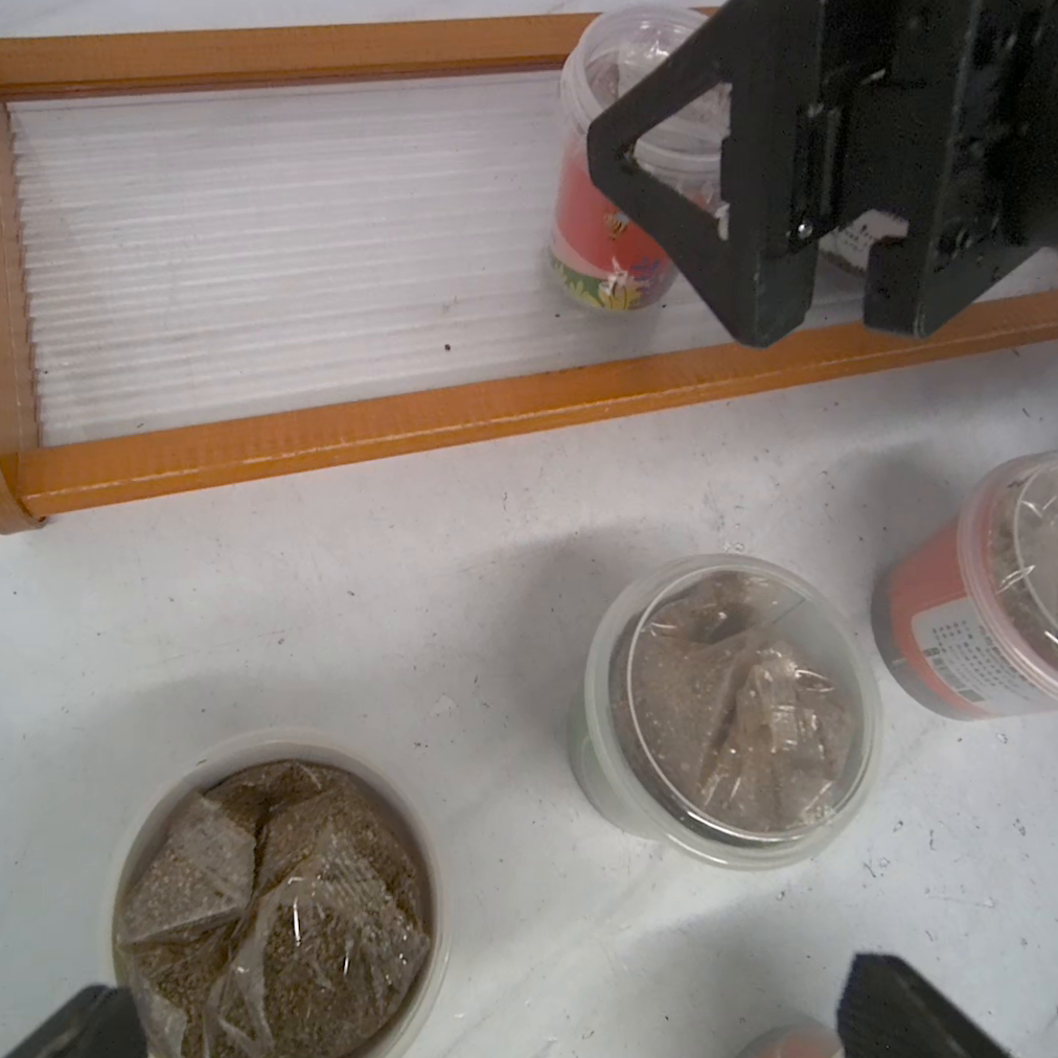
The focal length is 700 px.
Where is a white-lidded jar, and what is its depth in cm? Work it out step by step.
Location: (725, 721)
Opposite edges: (588, 656), (874, 763)
Apparent size = √((874 - 588)² + (763 - 656)²) = 305 px
Real size ≈ 7.5 cm
Depth = focal length · real size / apparent size = 700 · 7.5 / 305 = 17.2 cm
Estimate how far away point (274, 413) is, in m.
0.241
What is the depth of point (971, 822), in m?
0.245
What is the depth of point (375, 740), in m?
0.225
